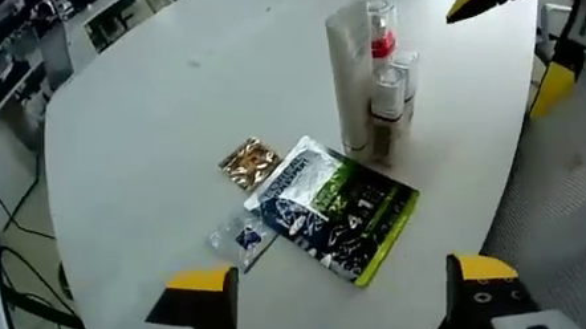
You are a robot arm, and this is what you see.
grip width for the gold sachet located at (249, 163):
63 millimeters
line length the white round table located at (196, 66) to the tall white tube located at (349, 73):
427 millimeters
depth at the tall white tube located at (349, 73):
221 millimeters
